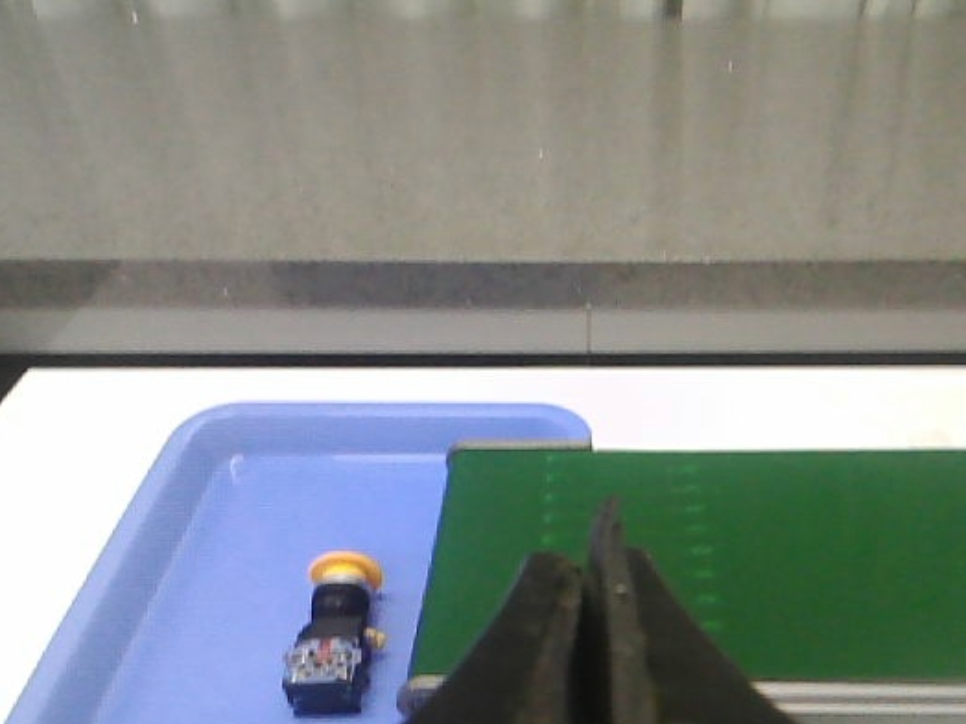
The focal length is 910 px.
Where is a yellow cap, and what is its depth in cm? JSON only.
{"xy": [338, 562], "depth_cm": 47.9}
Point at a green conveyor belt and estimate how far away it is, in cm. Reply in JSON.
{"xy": [830, 566], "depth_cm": 42.8}
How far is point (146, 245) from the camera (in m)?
0.628
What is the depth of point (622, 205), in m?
0.684
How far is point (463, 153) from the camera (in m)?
0.764
